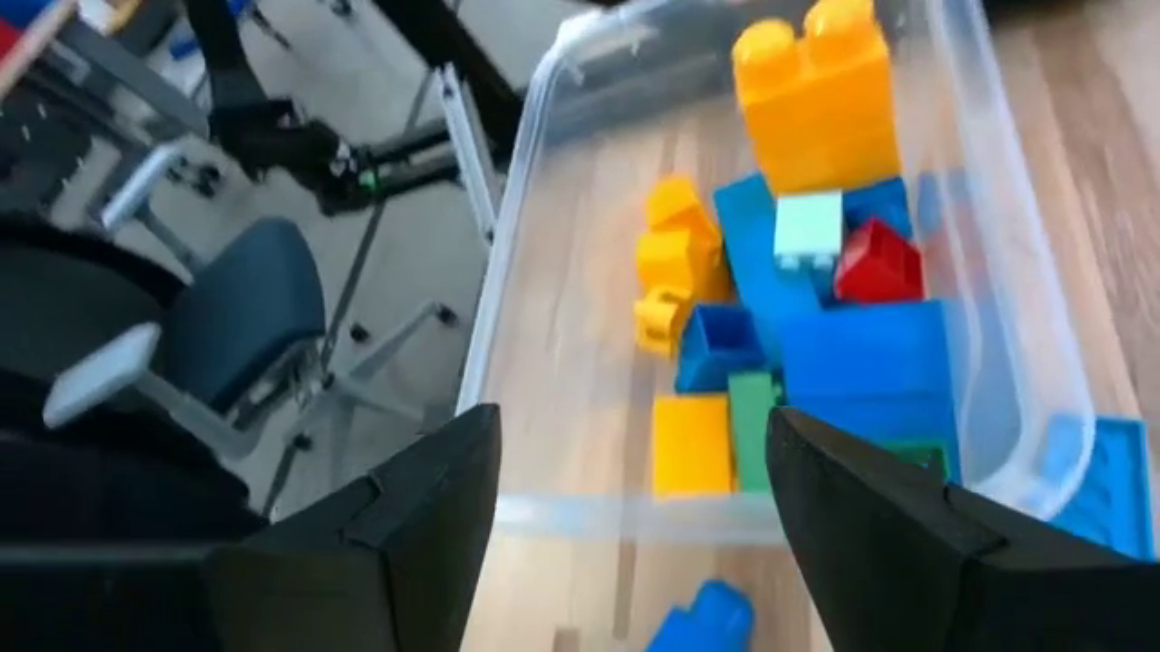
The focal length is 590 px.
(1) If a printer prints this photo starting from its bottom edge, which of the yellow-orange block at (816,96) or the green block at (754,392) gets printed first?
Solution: The green block
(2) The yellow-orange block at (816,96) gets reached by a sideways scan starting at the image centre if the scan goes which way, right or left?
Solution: Right
